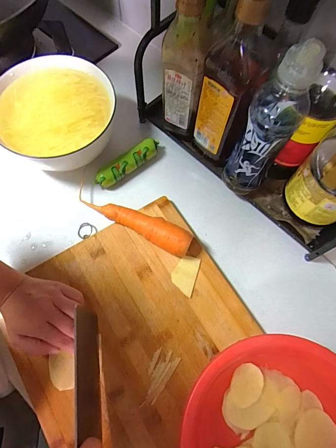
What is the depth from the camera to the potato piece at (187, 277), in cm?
44.4
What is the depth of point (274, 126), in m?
0.359
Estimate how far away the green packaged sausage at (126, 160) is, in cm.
51.8
